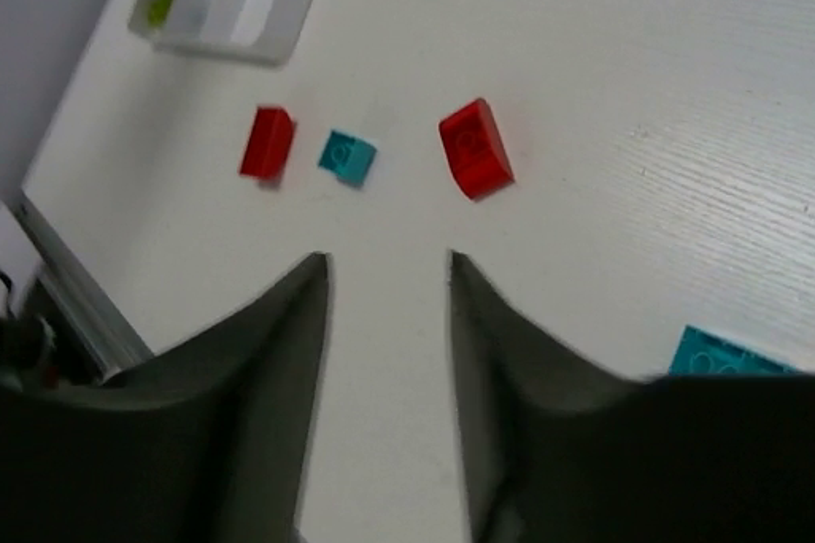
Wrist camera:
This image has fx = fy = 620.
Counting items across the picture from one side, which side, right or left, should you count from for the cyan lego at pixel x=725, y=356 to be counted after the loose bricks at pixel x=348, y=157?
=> Left.
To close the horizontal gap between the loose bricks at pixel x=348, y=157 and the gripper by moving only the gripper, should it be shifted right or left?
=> Left.
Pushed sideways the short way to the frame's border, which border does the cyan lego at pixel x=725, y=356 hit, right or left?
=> Right.
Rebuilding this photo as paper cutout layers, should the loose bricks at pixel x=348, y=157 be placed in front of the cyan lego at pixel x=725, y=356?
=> No.
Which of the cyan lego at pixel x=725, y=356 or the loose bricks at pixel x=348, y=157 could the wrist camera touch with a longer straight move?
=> The loose bricks.
